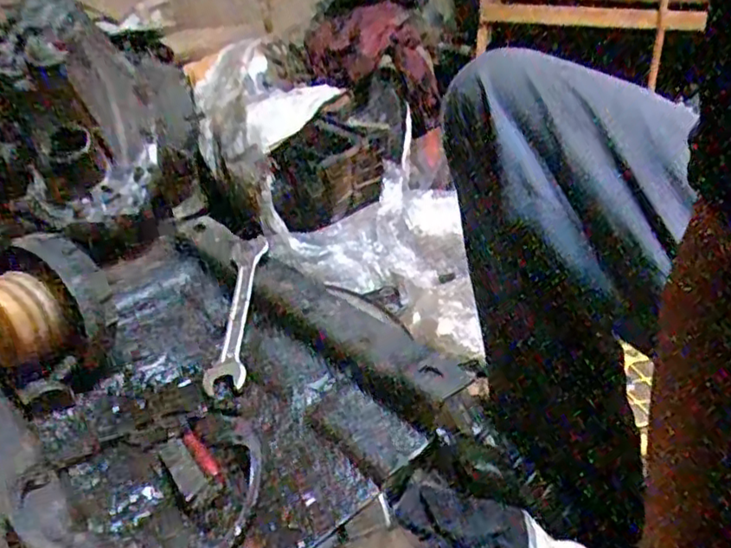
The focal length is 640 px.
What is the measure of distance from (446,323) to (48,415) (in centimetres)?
70.2

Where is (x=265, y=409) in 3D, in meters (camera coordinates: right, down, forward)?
(-0.046, 0.063, 0.297)

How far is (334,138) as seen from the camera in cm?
125.8

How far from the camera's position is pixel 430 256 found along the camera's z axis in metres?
1.082

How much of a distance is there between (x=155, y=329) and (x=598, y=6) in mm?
1132

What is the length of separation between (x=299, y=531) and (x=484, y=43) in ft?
3.785

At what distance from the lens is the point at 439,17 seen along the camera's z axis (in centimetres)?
142.5

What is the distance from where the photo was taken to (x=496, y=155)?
59.4cm

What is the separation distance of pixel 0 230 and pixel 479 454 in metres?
0.973

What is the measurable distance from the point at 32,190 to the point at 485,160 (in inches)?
34.95

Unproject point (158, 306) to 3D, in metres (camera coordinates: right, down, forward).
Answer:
(-0.119, 0.018, 0.370)

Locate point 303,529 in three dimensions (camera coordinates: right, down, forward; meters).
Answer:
(-0.024, 0.097, 0.244)

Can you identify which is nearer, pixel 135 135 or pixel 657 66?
pixel 657 66

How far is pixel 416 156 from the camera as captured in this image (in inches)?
53.85

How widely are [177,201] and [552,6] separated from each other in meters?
0.848

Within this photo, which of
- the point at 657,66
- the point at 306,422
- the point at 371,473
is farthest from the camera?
the point at 657,66

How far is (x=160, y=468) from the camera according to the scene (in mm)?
269

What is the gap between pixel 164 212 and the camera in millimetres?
1330

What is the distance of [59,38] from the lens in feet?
3.454

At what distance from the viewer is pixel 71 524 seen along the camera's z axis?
9.19 inches

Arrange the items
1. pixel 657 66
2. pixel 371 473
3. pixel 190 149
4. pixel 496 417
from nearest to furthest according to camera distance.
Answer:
pixel 371 473 → pixel 496 417 → pixel 657 66 → pixel 190 149

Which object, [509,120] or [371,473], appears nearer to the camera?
[371,473]

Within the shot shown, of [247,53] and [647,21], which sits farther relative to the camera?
[247,53]
